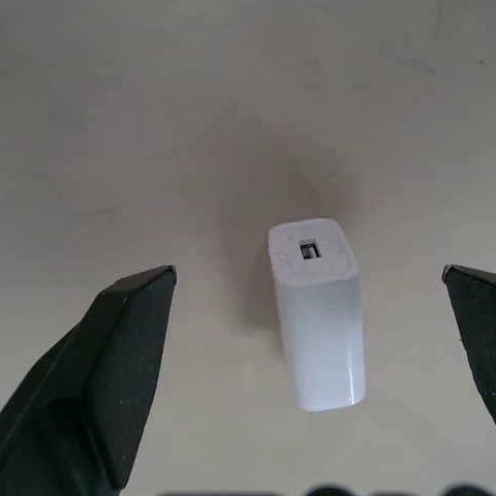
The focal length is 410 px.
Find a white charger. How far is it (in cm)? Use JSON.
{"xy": [319, 330], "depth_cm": 10.9}
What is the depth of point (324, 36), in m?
0.106
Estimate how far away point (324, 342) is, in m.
0.111
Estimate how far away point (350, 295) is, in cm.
10.6
